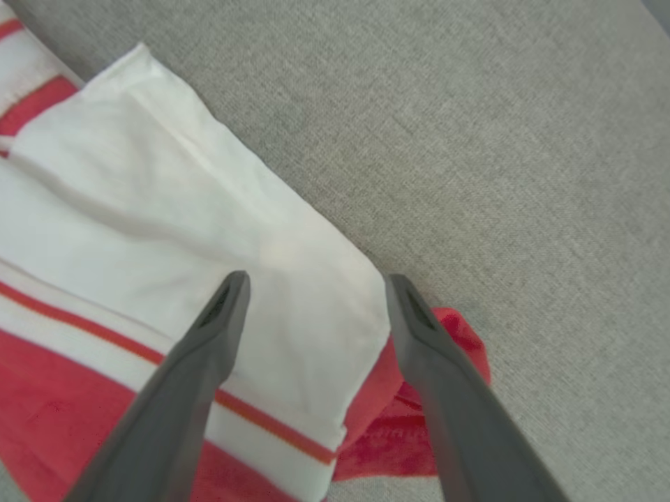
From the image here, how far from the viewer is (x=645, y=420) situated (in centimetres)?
17.1

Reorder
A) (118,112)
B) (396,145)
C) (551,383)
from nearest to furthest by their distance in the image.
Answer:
(118,112), (396,145), (551,383)

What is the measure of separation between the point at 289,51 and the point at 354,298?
0.095 meters

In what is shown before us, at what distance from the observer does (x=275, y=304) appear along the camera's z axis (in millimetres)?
121

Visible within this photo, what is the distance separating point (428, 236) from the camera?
0.466 feet

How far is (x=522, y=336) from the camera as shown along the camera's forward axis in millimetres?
155

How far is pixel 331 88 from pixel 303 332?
9.1cm

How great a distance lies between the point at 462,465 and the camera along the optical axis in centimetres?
6.0

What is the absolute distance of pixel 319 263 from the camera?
12.7 centimetres

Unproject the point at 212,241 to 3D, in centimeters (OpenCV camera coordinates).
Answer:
(-4.4, -0.3, 11.9)

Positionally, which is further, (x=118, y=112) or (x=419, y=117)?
(x=419, y=117)

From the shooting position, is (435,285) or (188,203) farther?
(435,285)

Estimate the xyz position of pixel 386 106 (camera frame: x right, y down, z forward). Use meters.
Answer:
(0.020, -0.056, 0.133)

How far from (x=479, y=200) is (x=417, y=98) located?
4.7 cm

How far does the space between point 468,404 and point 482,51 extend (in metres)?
0.132

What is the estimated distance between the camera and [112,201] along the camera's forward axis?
11.0cm

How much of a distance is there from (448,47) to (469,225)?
70mm

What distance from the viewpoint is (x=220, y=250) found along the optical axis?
11.9 centimetres

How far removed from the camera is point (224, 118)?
12.5 centimetres

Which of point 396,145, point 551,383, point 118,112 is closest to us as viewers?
point 118,112

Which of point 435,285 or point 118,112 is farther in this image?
point 435,285

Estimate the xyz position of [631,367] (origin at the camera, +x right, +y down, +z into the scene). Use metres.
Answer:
(0.136, 0.053, 0.165)

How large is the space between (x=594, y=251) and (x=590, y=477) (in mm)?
112
